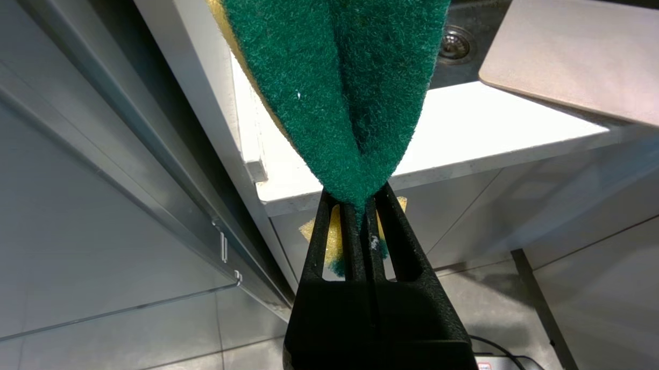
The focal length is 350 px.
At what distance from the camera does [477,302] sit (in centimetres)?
112.1

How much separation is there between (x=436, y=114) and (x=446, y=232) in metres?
0.373

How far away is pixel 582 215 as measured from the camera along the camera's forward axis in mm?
808

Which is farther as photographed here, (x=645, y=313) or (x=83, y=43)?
(x=645, y=313)

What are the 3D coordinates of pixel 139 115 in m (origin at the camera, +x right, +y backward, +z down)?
(-0.113, -0.206, -0.041)

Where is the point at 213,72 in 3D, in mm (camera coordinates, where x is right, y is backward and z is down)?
(-79, -237, -77)

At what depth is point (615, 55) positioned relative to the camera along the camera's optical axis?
0.438m

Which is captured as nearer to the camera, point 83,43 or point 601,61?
point 83,43

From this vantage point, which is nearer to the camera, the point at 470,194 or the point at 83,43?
the point at 83,43

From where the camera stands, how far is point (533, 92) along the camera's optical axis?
40.1 cm

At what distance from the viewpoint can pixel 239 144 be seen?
0.975ft

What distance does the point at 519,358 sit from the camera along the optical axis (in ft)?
3.376

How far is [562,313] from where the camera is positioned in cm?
96.7

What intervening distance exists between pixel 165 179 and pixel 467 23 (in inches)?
30.31

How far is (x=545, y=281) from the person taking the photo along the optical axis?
1.007 metres

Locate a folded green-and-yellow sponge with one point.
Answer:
[337,87]

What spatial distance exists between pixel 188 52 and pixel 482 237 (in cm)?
77.3

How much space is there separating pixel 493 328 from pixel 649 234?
55.2 centimetres
